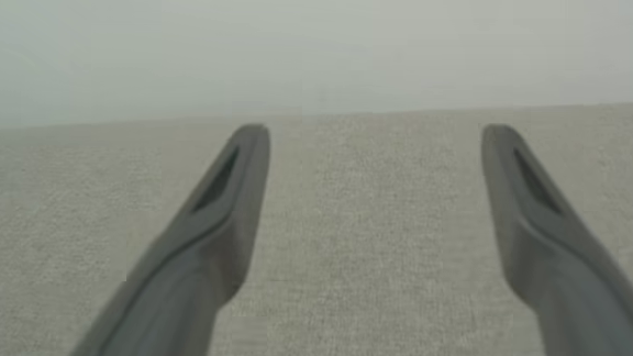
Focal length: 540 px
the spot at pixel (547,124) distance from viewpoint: 41.5 cm
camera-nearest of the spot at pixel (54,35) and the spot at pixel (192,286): the spot at pixel (192,286)
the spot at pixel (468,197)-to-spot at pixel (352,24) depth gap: 24.7 cm
